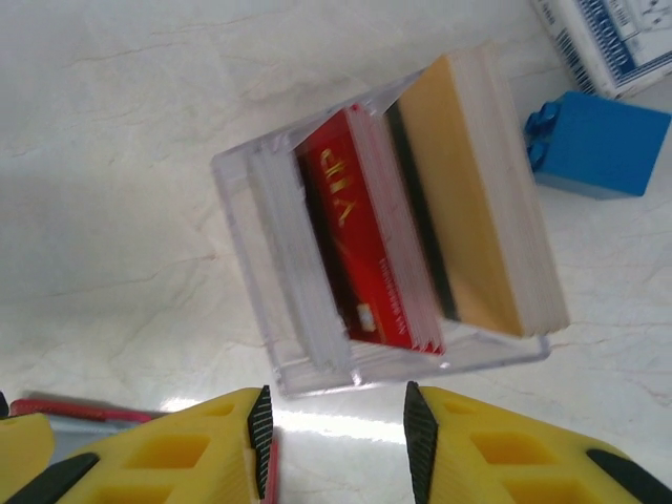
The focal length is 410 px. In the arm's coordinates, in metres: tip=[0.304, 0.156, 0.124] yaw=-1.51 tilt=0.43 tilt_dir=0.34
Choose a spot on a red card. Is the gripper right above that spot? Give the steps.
Red card: pixel (369, 252)
Going straight down, the gripper lands at: (358, 339)
Gap right in the image ≈ 0.005 m
Gap up in the image ≈ 0.033 m
Image right, in the arm's axes = (cos(yaw), sin(yaw)) = (cos(-1.51), sin(-1.51)) = (0.061, -0.998)
Image up, in the arm's axes = (-sin(yaw), cos(yaw)) = (0.998, 0.061)
Move = gap right × image right + gap up × image up = 0.005 × (0.061, -0.998) + 0.033 × (0.998, 0.061) = (0.033, -0.003) m
Target = tip + move = (0.304, 0.156) + (0.033, -0.003) = (0.337, 0.153) m
Length of the move = √(0.033² + (-0.003)²) = 0.033 m
Lined up (within 0.02 m)? 0.033 ≥ 0.02, so no
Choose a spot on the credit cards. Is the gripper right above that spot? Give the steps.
Credit cards: pixel (399, 243)
Going straight down, the gripper lands at: (358, 339)
Gap right in the image ≈ 0.015 m
Gap up in the image ≈ 0.036 m
Image right, in the arm's axes = (cos(yaw), sin(yaw)) = (cos(-1.51), sin(-1.51)) = (0.061, -0.998)
Image up, in the arm's axes = (-sin(yaw), cos(yaw)) = (0.998, 0.061)
Move = gap right × image right + gap up × image up = 0.015 × (0.061, -0.998) + 0.036 × (0.998, 0.061) = (0.037, -0.013) m
Target = tip + move = (0.304, 0.156) + (0.037, -0.013) = (0.341, 0.143) m
Length of the move = √(0.037² + (-0.013)²) = 0.039 m
Lined up (within 0.02 m)? 0.039 ≥ 0.02, so no
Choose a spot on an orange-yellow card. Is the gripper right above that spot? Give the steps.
Orange-yellow card: pixel (473, 189)
Going straight down, the gripper lands at: (358, 339)
Gap right in the image ≈ 0.036 m
Gap up in the image ≈ 0.052 m
Image right, in the arm's axes = (cos(yaw), sin(yaw)) = (cos(-1.51), sin(-1.51)) = (0.061, -0.998)
Image up, in the arm's axes = (-sin(yaw), cos(yaw)) = (0.998, 0.061)
Move = gap right × image right + gap up × image up = 0.036 × (0.061, -0.998) + 0.052 × (0.998, 0.061) = (0.054, -0.033) m
Target = tip + move = (0.304, 0.156) + (0.054, -0.033) = (0.358, 0.123) m
Length of the move = √(0.054² + (-0.033)²) = 0.063 m
Lined up (within 0.02 m)? 0.063 ≥ 0.02, so no
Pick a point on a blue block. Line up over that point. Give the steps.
Blue block: pixel (599, 142)
Going straight down, the gripper lands at: (358, 339)
Gap right in the image ≈ 0.091 m
Gap up in the image ≈ 0.073 m
Image right, in the arm's axes = (cos(yaw), sin(yaw)) = (cos(-1.51), sin(-1.51)) = (0.061, -0.998)
Image up, in the arm's axes = (-sin(yaw), cos(yaw)) = (0.998, 0.061)
Move = gap right × image right + gap up × image up = 0.091 × (0.061, -0.998) + 0.073 × (0.998, 0.061) = (0.078, -0.086) m
Target = tip + move = (0.304, 0.156) + (0.078, -0.086) = (0.382, 0.070) m
Length of the move = √(0.078² + (-0.086)²) = 0.116 m
Already lined up (within 0.02 m)? 0.116 ≥ 0.02, so no
